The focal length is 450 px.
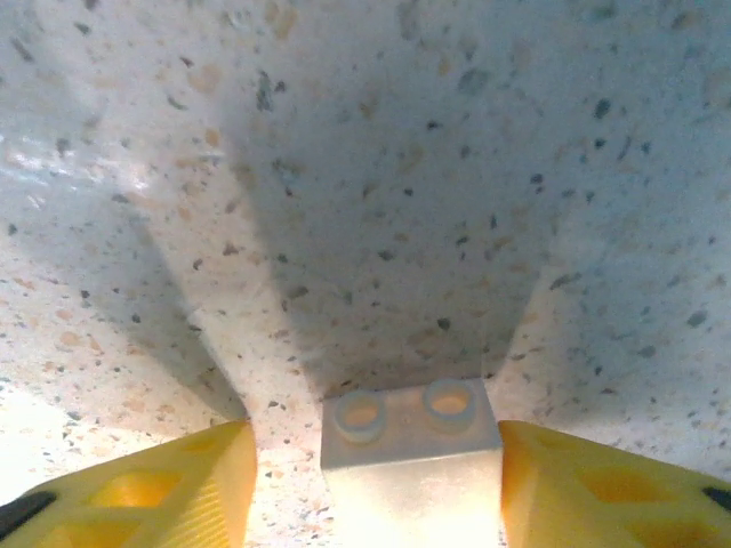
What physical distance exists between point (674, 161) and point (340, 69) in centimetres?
4.8

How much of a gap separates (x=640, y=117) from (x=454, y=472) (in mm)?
61

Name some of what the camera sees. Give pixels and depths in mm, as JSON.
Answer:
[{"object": "cream lego", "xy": [411, 440], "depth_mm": 77}]

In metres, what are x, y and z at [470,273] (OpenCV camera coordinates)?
(0.017, -0.001, 0.073)

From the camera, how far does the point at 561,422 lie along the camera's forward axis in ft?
0.32

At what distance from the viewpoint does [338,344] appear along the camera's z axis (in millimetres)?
80

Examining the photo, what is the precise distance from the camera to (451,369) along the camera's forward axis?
85 mm

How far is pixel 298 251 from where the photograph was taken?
2.71 inches

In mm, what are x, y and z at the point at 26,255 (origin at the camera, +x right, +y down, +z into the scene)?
(-52, -4, 67)

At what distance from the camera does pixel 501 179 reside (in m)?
0.06

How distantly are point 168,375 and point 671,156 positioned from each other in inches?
3.54

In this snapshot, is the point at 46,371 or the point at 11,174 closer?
the point at 11,174

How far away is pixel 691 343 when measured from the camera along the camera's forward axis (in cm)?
8.4

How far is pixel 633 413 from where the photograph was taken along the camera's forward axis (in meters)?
0.10

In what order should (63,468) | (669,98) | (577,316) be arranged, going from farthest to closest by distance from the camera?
(63,468), (577,316), (669,98)

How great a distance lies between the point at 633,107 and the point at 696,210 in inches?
0.85

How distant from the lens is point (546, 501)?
6.8cm
